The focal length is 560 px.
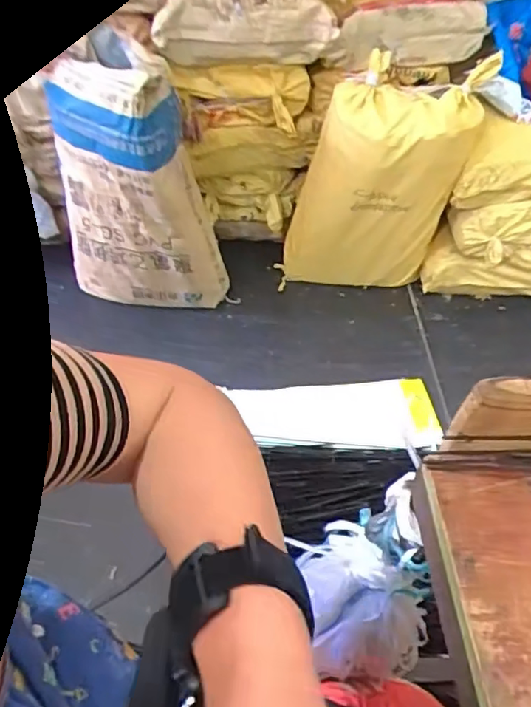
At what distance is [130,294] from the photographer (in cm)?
168.2

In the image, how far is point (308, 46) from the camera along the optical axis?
1.536 metres

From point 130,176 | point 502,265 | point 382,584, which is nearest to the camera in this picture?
point 382,584

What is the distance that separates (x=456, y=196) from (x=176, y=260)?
2.591 feet

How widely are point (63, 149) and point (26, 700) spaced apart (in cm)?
134.3

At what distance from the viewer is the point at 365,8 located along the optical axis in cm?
155.5

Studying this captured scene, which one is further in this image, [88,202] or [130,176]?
[88,202]

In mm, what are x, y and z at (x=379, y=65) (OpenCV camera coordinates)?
(291, -738, 1445)

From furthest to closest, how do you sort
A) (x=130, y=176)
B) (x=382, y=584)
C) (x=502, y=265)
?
(x=502, y=265), (x=130, y=176), (x=382, y=584)

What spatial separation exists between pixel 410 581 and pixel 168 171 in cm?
112.2

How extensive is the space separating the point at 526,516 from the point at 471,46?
1491 mm

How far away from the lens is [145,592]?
45.85 inches

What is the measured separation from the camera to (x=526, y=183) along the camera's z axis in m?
1.548

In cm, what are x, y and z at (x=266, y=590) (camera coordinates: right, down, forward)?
(0.1, 8.9, 21.3)

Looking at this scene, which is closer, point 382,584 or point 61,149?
point 382,584

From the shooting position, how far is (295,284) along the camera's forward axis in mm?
1854

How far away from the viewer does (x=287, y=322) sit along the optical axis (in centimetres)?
175.4

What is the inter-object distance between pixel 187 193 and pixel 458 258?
2.789ft

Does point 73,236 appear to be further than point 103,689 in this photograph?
Yes

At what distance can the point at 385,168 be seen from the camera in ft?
4.849

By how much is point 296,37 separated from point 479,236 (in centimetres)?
75.8

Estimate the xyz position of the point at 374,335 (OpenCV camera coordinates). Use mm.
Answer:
(331, -57, 1722)

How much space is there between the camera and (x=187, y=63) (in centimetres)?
148.3
